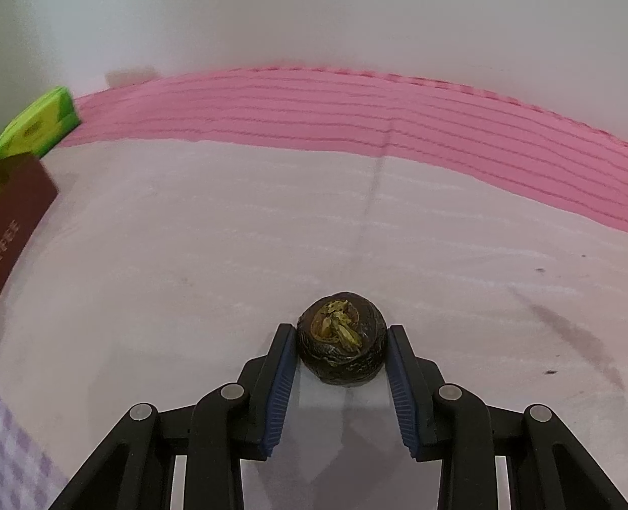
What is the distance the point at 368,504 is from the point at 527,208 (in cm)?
18.9

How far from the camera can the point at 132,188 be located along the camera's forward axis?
20.5 centimetres

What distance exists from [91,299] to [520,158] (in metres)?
0.312

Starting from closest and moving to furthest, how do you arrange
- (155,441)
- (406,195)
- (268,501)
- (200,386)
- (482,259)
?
(155,441), (268,501), (200,386), (482,259), (406,195)

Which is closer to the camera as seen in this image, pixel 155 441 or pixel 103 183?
pixel 155 441

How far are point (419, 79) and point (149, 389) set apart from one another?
0.335 metres

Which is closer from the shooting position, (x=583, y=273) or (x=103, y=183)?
(x=583, y=273)

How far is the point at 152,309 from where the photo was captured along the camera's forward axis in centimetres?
14.5

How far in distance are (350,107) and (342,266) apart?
156 millimetres

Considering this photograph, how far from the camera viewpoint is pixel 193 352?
0.432 feet

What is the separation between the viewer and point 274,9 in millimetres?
250

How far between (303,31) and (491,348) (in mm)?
326

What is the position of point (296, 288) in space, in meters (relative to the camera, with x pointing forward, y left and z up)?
(0.147, 0.008, -0.016)

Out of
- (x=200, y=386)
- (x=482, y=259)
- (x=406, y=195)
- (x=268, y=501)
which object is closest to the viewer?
(x=268, y=501)

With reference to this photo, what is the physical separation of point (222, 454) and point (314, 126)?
0.728 feet

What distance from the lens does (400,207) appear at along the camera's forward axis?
6.71 inches

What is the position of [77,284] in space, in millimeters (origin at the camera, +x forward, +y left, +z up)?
(158, 153, -19)

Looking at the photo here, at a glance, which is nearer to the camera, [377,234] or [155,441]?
[155,441]

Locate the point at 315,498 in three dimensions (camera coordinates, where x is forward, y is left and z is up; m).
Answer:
(0.093, 0.002, -0.093)

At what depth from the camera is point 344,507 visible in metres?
0.089

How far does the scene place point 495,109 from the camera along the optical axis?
22.9cm

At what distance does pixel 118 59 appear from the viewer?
326 millimetres

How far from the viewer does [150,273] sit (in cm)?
15.9
